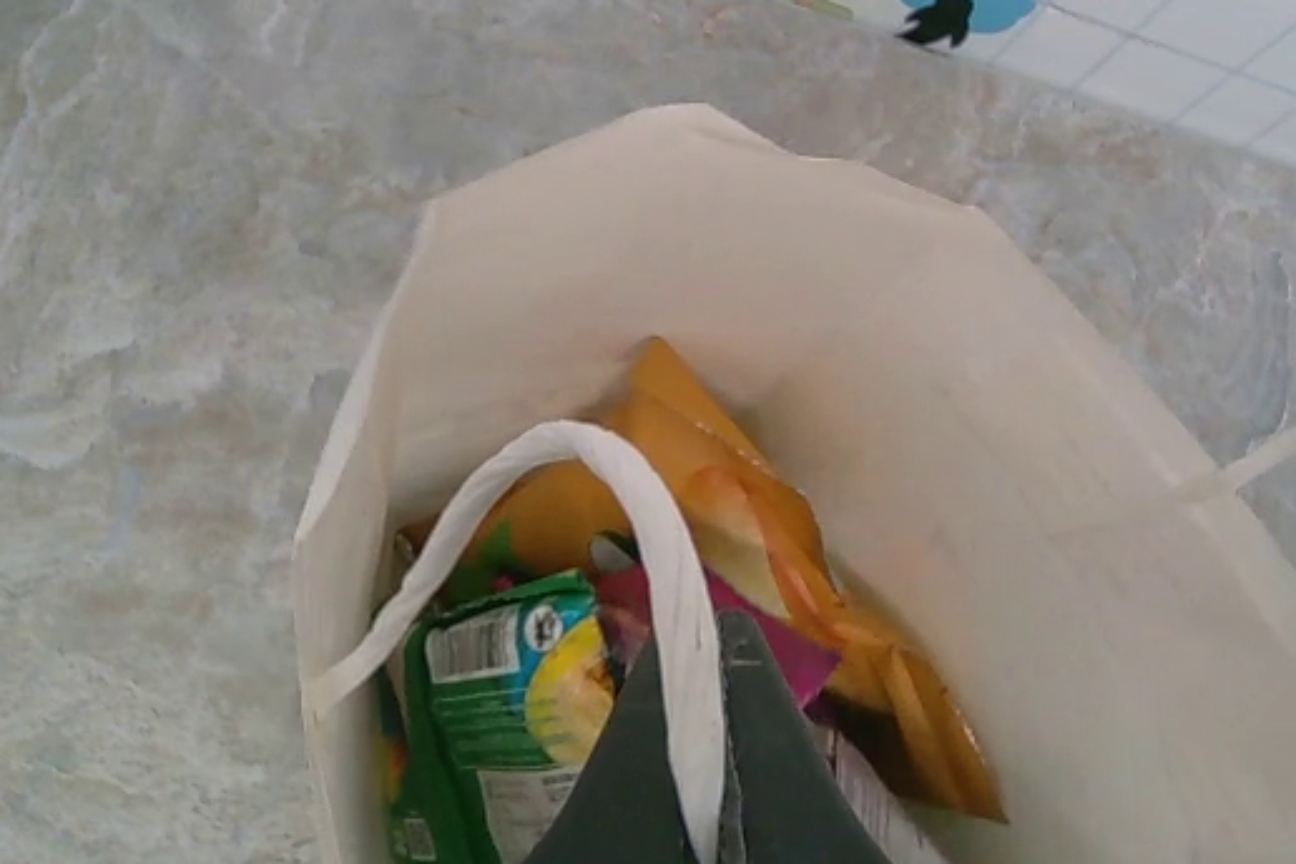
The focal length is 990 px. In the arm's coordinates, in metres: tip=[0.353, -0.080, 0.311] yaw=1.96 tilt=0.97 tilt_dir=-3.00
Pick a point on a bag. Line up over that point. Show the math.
Bag: pixel (1108, 619)
Where the gripper would land: (426, 765)
Error right in the image ~ 0.108 m
Error up in the image ~ 0.018 m
Image right, in the arm's axes = (cos(yaw), sin(yaw)) = (cos(1.96), sin(1.96)) = (-0.379, 0.925)
Image up, in the arm's axes = (-sin(yaw), cos(yaw)) = (-0.925, -0.379)
Move = error right * image right + error up * image up = 0.108 * (-0.379, 0.925) + 0.018 * (-0.925, -0.379) = (-0.058, 0.093) m
New position = tip + move = (0.353, -0.080) + (-0.058, 0.093) = (0.295, 0.013) m
Length of the move = sqrt((-0.058)**2 + 0.093**2) = 0.110 m
Already lined up (within 0.02 m)? 0.110 >= 0.02, so no
